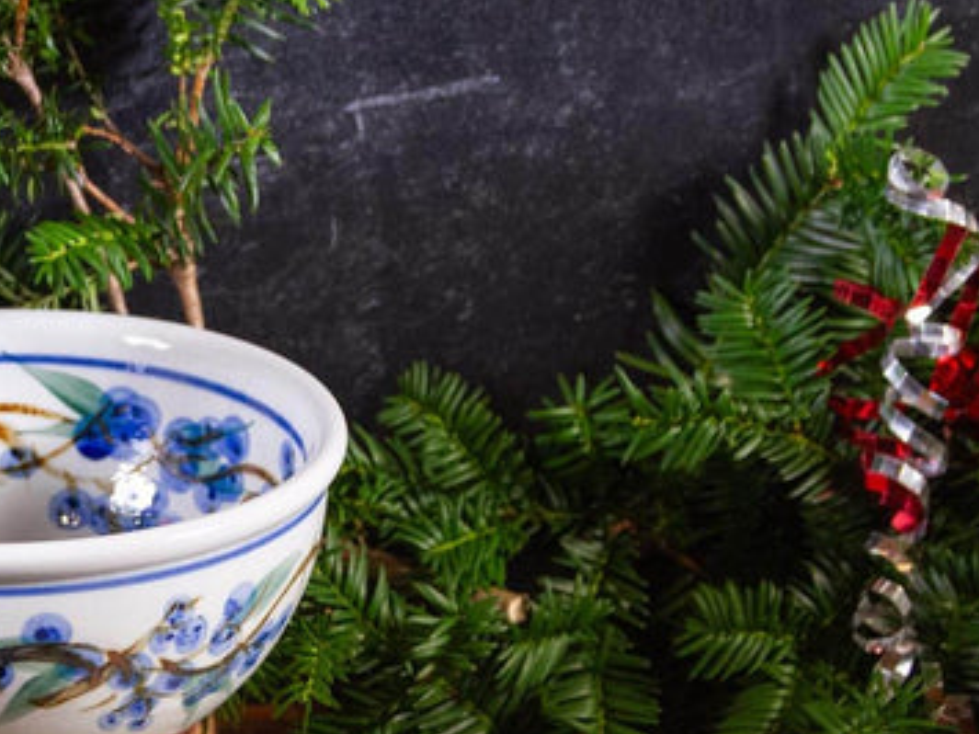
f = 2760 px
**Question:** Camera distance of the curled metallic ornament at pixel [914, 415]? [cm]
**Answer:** Approx. 91.9 centimetres.

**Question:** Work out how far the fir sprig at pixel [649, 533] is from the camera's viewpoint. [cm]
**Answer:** Approx. 99.0 centimetres.

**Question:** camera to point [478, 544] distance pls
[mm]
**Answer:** Approx. 962 millimetres.

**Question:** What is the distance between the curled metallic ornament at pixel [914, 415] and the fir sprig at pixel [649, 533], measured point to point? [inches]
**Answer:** Approx. 4.5 inches.

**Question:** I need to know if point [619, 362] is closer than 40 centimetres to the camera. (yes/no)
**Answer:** No.

